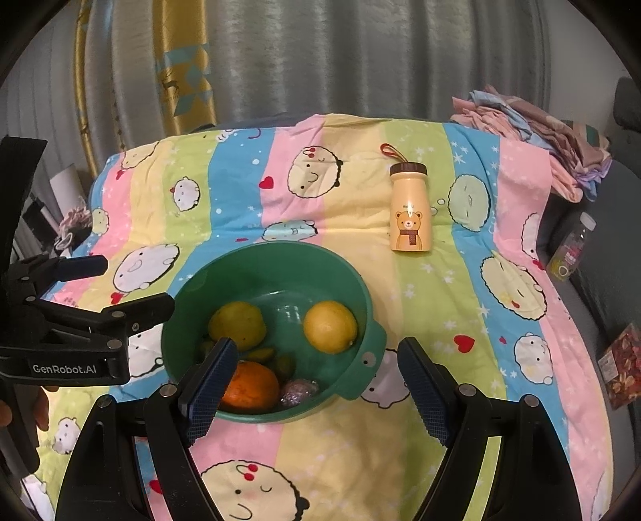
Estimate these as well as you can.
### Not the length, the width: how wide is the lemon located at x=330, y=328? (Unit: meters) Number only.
0.055

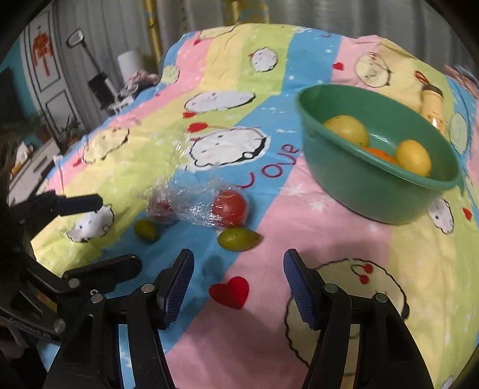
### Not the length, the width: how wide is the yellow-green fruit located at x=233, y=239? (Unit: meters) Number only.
0.018

